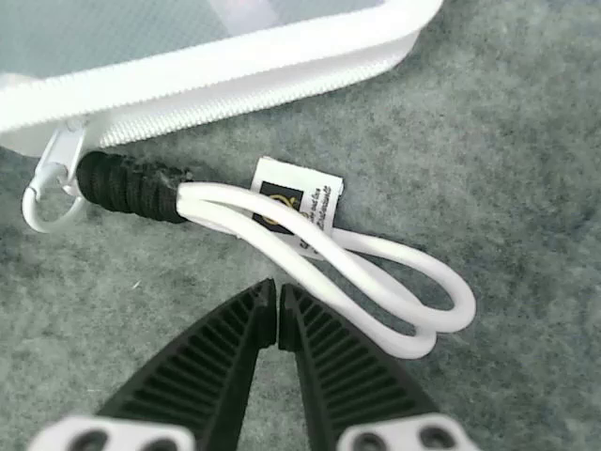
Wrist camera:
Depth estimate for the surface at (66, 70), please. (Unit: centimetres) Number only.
15.1
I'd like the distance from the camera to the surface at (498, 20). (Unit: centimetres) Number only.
14.8
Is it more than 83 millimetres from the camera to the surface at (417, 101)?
Yes
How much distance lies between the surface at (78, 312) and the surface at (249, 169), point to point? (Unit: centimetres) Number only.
7.5
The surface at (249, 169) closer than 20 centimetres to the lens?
Yes
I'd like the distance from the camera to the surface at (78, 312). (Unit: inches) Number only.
5.7
